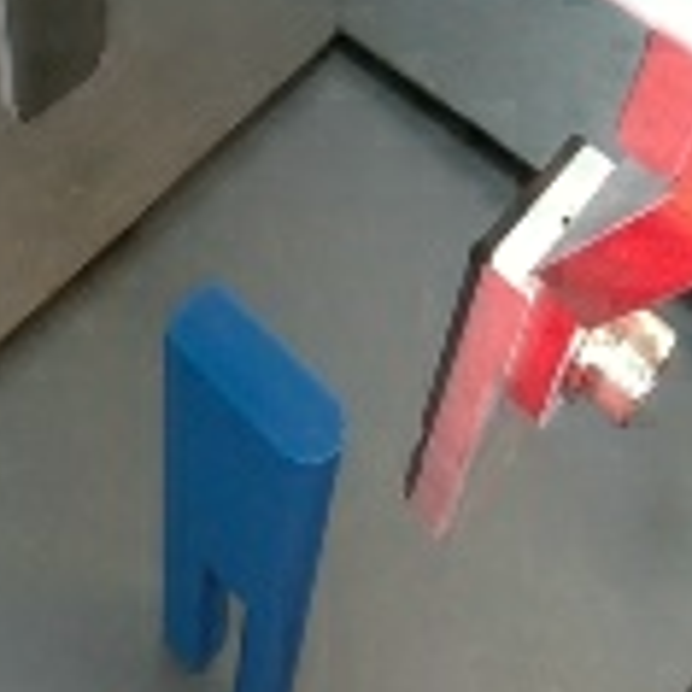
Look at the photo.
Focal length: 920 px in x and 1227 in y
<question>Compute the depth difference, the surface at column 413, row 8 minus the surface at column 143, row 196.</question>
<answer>6.0cm</answer>
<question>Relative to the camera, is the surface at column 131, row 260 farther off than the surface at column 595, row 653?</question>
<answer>Yes</answer>
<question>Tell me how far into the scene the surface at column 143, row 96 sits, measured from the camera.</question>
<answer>32.7cm</answer>
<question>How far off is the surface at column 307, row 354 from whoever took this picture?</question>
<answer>31.6cm</answer>
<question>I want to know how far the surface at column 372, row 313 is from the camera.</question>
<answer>33.0cm</answer>
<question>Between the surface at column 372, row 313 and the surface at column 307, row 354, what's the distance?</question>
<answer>2.8cm</answer>
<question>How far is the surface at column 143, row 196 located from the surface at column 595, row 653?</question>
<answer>18.5cm</answer>
